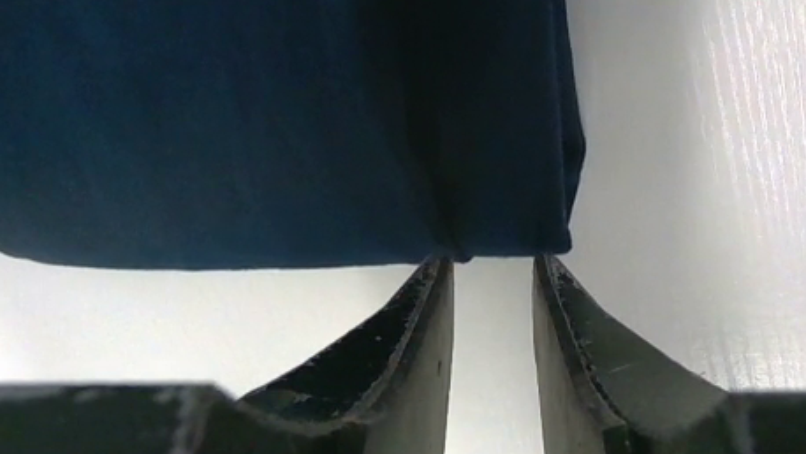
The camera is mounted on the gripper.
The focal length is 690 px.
Figure out whether the navy cloth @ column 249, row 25 lies left or right of the hand.
Options: right | left
left
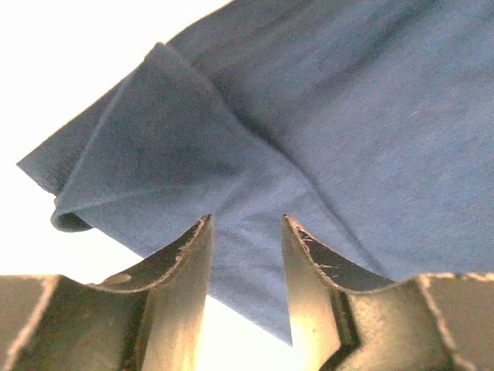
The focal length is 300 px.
Figure out whether the dark navy t-shirt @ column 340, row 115 lies left or right of the hand.
Options: left | right
right
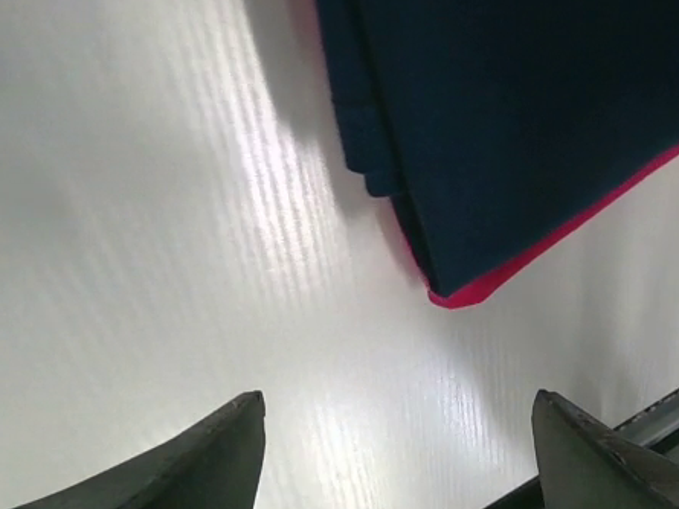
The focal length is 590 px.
Figure out whether the navy cloth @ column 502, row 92 lies left or right of the hand.
Options: right | left
right
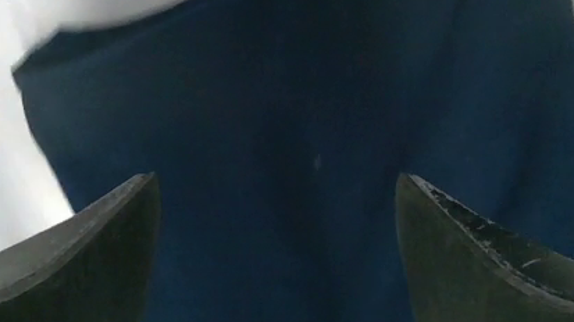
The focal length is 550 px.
Figure out whether the navy cloth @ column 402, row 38 lies left or right of the hand.
Options: left | right
right
